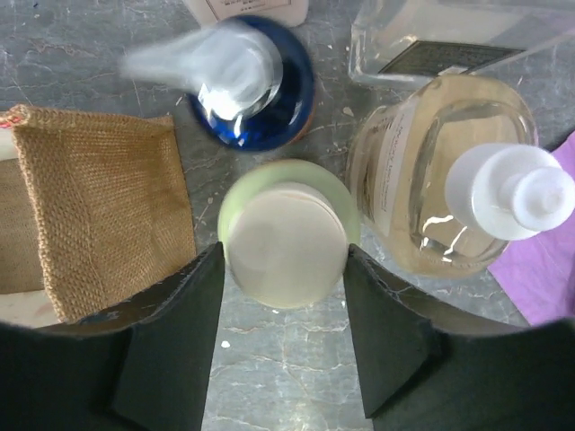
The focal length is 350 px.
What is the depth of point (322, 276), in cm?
13.5
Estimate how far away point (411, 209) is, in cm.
14.3
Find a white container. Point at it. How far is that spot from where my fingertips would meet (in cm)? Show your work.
Where the fingertips would meet: pixel (283, 256), depth: about 14.9 cm
White container: pixel (290, 13), depth: about 26.1 cm
Forward = object depth - fingertip depth = 26.1 - 14.9 = 11.2 cm
Right of the fingertips: about 0.4 cm
Down from the fingertips: about -17.0 cm
Distance = sqrt(forward^2 + right^2 + down^2) = sqrt(11.2^2 + 0.4^2 + (-17.0)^2) = 20.4 cm
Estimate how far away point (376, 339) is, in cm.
9.7
